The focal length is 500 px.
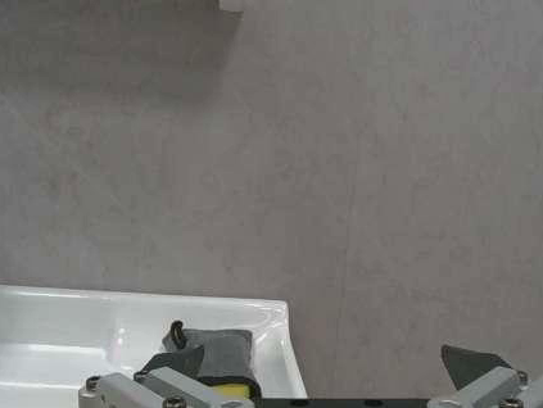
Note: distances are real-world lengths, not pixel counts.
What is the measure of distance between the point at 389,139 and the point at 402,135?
18 mm

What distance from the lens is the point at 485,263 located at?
69.4cm

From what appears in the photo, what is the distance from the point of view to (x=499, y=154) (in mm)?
676

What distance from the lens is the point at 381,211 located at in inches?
26.43

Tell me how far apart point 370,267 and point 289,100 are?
250mm

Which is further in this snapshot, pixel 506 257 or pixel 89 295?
pixel 506 257

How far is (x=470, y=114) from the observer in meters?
0.666

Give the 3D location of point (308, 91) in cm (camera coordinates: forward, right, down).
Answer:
(64.3, 4.9, -14.3)

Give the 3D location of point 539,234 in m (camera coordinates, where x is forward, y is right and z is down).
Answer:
(0.695, 0.391, 0.043)

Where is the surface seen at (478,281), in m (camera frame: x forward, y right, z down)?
(0.696, 0.300, 0.113)

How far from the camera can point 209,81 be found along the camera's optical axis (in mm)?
630

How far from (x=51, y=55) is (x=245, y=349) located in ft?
1.357

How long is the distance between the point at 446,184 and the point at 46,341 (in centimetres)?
55.9

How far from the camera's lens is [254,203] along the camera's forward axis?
653mm

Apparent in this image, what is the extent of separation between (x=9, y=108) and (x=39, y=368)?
0.308 meters

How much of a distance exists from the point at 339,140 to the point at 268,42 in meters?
0.150

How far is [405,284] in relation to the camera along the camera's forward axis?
2.254 ft

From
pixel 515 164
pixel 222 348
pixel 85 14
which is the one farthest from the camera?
pixel 515 164

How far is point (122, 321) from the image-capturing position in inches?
24.39

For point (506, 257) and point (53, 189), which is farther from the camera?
point (506, 257)

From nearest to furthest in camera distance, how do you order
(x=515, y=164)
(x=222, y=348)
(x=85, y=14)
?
(x=222, y=348)
(x=85, y=14)
(x=515, y=164)

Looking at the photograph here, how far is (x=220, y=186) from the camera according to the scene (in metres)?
0.646

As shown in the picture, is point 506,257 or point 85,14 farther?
point 506,257
